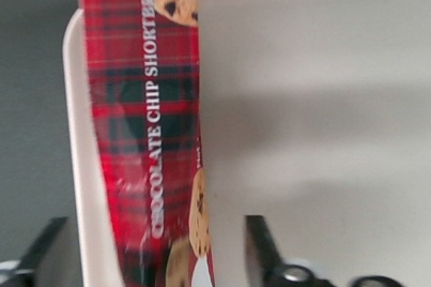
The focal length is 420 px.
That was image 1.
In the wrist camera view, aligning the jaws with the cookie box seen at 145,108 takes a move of 0 cm left and 5 cm up.
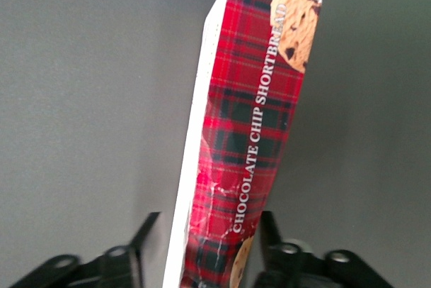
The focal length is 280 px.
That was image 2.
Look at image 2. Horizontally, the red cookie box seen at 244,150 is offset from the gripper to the right.
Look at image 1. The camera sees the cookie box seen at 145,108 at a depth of 13 cm.
